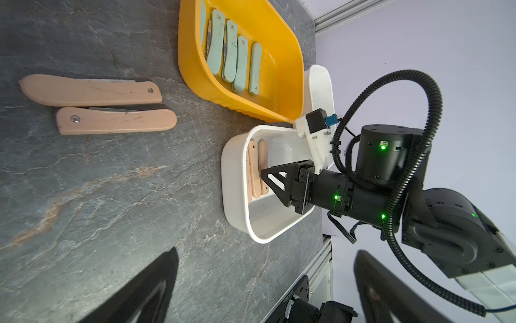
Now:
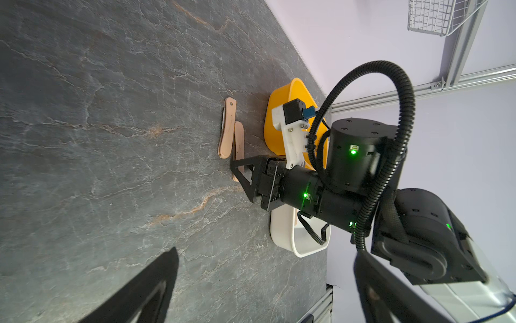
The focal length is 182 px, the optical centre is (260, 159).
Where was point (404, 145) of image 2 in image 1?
moved
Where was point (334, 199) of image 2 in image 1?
moved
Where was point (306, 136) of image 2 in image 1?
moved
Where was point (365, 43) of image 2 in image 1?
out of view
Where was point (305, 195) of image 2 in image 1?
moved
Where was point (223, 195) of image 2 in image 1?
[103, 191]
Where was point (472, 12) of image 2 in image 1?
out of view
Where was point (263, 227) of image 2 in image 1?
[212, 212]
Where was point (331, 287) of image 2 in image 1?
[329, 237]
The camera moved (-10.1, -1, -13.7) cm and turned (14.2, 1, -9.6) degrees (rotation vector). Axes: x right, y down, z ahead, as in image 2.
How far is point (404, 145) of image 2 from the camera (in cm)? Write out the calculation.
Match in image 1: it moved, so can't triangulate
Depth by eye ≈ 14.5 cm
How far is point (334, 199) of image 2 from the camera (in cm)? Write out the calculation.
Match in image 1: it moved, so can't triangulate
Depth by eye ≈ 19.6 cm
